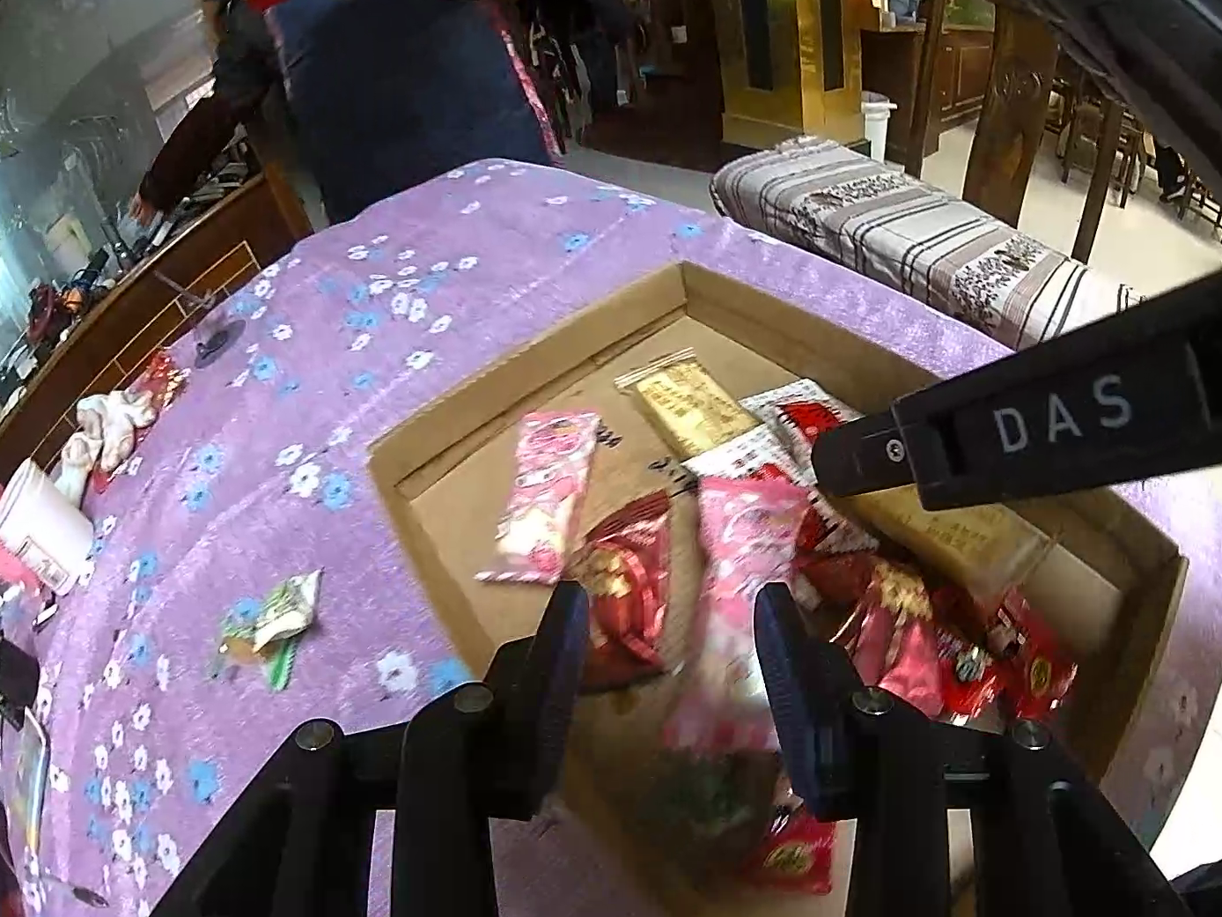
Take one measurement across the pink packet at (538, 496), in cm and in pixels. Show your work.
Physical span ≈ 3.0 cm
Edge pixels: (512, 489), (579, 508)
Span in the image = √((579 − 512)² + (508 − 489)²) = 70 px
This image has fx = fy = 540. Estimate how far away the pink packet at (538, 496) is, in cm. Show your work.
Distance from the camera = focal length × physical span ÷ span in the image = 540 × 3.0 ÷ 70 = 23.1 cm
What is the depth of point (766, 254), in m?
0.349
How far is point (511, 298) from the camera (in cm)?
37.4
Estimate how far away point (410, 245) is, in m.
0.488
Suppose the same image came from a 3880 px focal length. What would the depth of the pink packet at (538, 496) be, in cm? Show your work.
Distance from the camera = focal length × physical span ÷ span in the image = 3880 × 3.0 ÷ 70 = 166.3 cm
